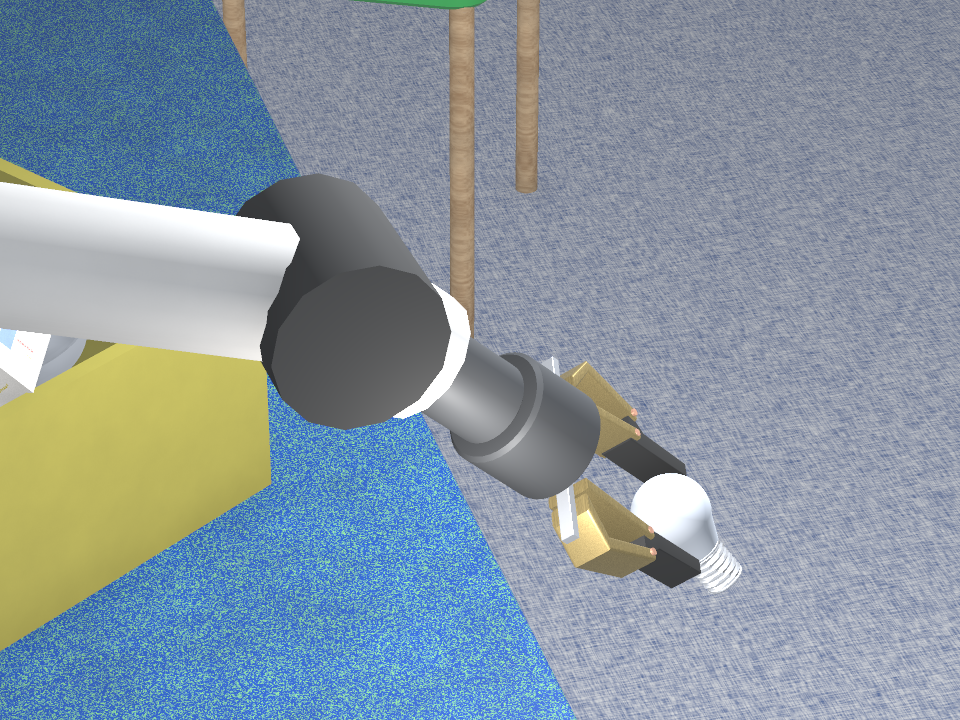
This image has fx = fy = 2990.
Say the depth of the point at <645, 470>.
[A] 179 centimetres
[B] 116 centimetres

A

Which sits closer to the camera, the point at <89, 350> or the bulb at <687, 526>, in this frame?
[A] the point at <89, 350>
[B] the bulb at <687, 526>

B

Which of the point at <588, 287> and the point at <325, 431> is the camera farther from?
[A] the point at <588, 287>
[B] the point at <325, 431>

A

From the camera, how far is the point at <147, 462>?
[A] 440 centimetres
[B] 42 centimetres
[C] 200 centimetres
[D] 91 centimetres

C

How far away from the viewer does the point at <285, 270> sit?
[A] 288 centimetres
[B] 154 centimetres

B

